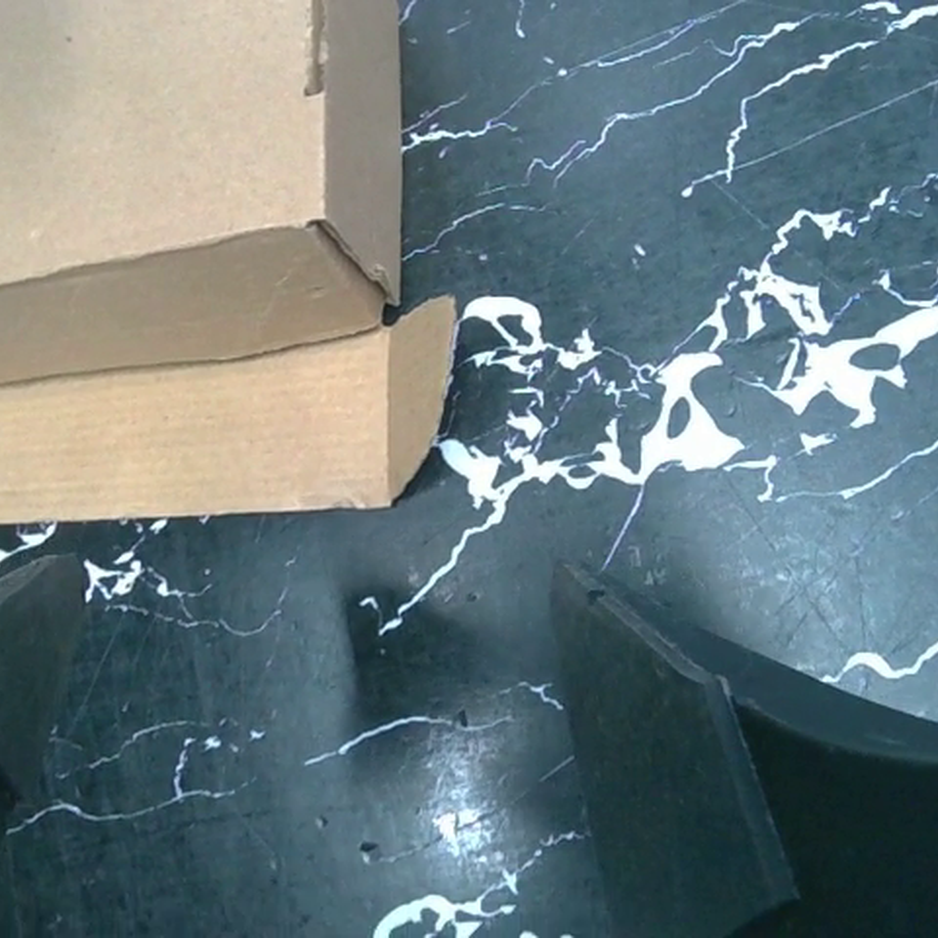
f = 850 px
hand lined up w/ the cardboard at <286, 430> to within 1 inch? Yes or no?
No.
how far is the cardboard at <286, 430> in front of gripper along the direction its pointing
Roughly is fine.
The cardboard at <286, 430>: 3 inches.
